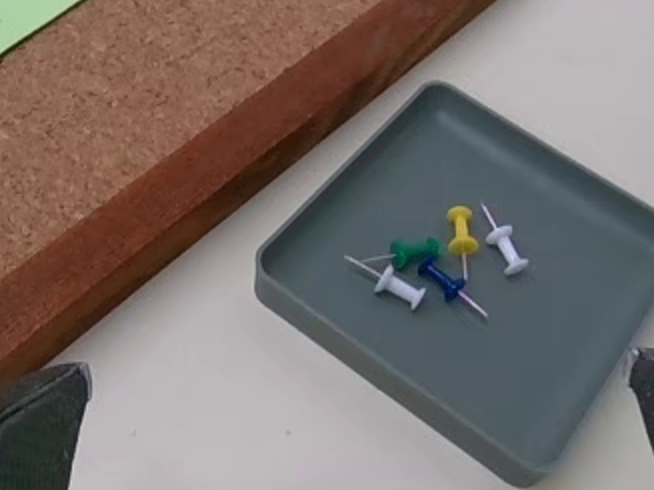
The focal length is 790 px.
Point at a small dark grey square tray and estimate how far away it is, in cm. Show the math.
Location: (507, 385)
Opposite edges: (326, 182), (615, 366)
Size in the image = sqrt((615 - 326)**2 + (366 - 182)**2) = 343 px
Real size ~ 9.1 cm
Depth = focal length * real size / size in the image = 790 * 9.1 / 343 = 21.0 cm
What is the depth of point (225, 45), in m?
0.238
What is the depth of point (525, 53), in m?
0.264
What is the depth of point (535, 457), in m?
0.190
